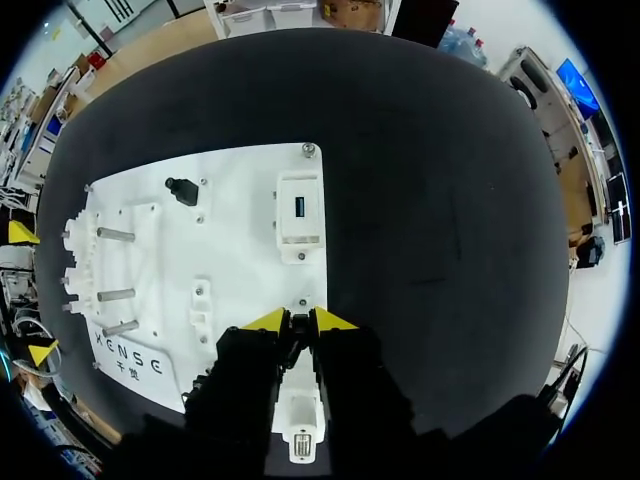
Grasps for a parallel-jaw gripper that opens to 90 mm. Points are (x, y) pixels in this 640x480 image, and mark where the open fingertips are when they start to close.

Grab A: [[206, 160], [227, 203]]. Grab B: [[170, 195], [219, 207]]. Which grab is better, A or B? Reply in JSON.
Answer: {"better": "B", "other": "slips"}

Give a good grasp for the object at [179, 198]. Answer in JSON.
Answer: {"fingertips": [[169, 207], [223, 186]]}

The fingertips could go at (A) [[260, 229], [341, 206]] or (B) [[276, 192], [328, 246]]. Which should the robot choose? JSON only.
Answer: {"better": "A", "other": "finger_hits_object"}

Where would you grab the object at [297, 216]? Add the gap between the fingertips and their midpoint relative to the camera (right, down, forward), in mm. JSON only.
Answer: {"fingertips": [[263, 219], [339, 217]], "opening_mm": 50, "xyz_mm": [-5, -10, 138]}

